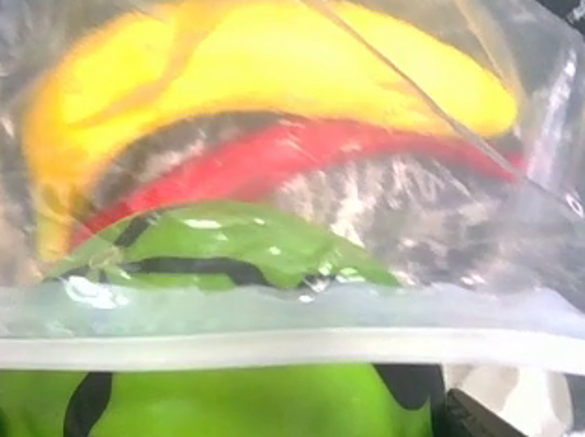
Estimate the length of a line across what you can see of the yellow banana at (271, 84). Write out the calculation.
Actual span: about 14.9 cm
Edges: (25, 153), (436, 39)
Span in pixels = sqrt((436 - 25)^2 + (153 - 39)^2) = 427 px
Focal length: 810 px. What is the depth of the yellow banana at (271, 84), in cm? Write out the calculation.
Distance = focal length * actual span / span in pixels = 810 * 14.9 / 427 = 28.3 cm
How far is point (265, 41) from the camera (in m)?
0.279
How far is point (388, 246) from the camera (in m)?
0.279
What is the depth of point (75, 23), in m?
0.283
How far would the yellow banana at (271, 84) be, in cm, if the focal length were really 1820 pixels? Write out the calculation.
Distance = focal length * actual span / span in pixels = 1820 * 14.9 / 427 = 63.5 cm
